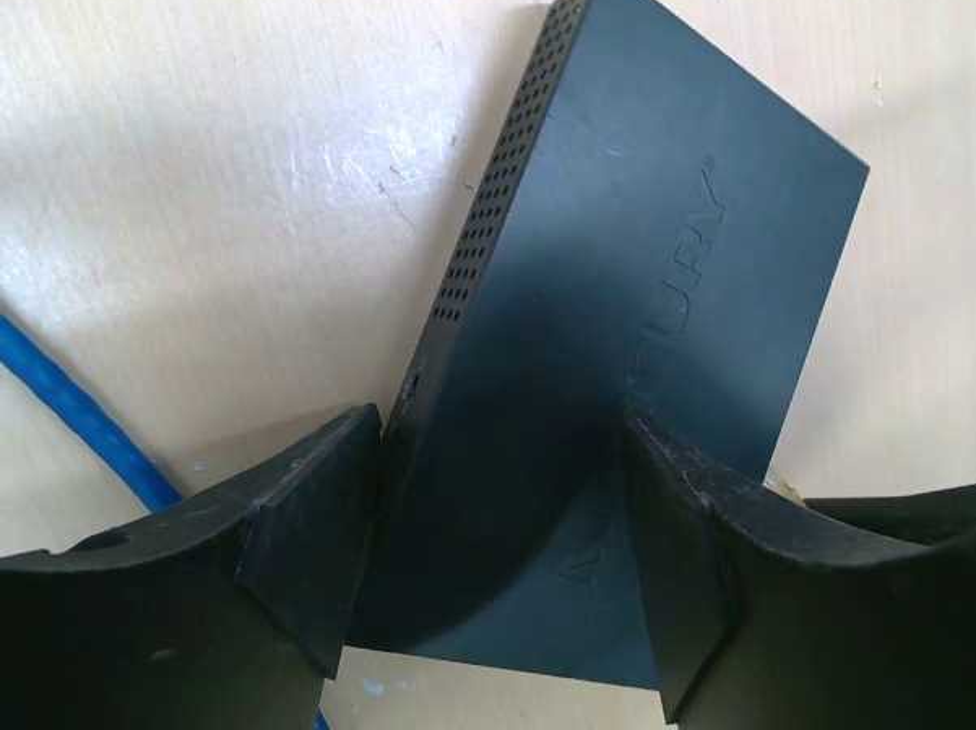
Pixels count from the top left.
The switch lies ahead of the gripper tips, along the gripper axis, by 0.7 inches.
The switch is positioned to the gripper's right.
